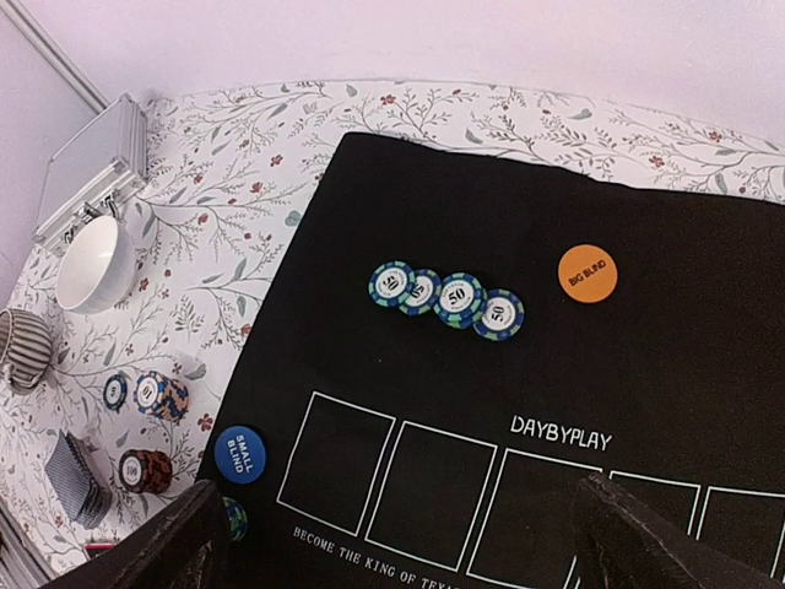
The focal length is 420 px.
### Advancing 0.4 m: do the gripper fingertips stop short of the orange button at 586,266?
No.

### The smooth white bowl at 102,291 vs. the blue button at 241,454: which is farther from the gripper fingertips?
smooth white bowl

### To get to the orange button at 586,266, what vertical direction in the photo does the blue button at 241,454 need to move in?
up

### In which horizontal direction must the orange button at 586,266 be translated to be centred in the frame?
left

